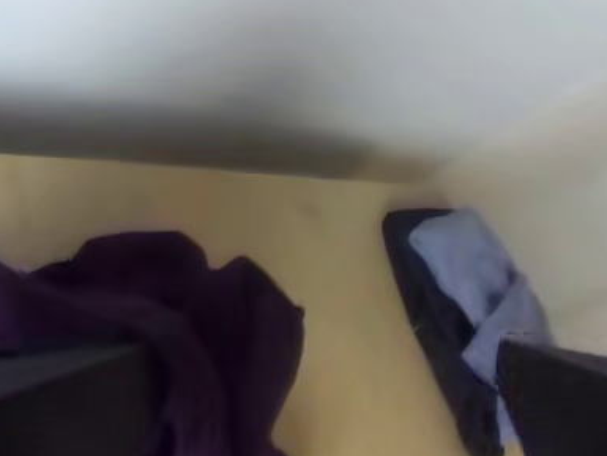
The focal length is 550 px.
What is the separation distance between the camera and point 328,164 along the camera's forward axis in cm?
85.0

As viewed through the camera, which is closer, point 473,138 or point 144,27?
point 144,27

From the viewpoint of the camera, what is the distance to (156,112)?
1.792 feet

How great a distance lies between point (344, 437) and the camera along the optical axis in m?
0.44

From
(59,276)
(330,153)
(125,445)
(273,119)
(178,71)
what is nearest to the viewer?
(125,445)

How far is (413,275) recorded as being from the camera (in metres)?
0.58

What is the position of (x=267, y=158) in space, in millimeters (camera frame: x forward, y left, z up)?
(755, 51, 97)

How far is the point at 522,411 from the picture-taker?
94mm

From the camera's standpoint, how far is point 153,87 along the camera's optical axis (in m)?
0.50

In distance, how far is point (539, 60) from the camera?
2.384 ft

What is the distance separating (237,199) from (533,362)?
0.40 meters

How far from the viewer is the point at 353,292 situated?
532 millimetres

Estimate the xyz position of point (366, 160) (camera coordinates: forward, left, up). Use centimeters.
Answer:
(87.8, -10.2, 11.0)

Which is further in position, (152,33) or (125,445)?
(152,33)

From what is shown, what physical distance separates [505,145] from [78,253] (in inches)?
35.70

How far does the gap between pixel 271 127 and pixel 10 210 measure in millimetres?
398

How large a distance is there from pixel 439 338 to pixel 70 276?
1.266ft

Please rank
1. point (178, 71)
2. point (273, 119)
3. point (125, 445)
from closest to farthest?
point (125, 445) < point (178, 71) < point (273, 119)

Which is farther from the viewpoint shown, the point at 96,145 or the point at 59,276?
the point at 96,145

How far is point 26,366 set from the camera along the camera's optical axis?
69 millimetres

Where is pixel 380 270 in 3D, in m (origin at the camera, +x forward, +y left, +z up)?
(0.583, -0.083, -0.046)

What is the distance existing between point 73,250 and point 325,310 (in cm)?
23.8

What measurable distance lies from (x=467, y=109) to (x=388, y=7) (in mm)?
361
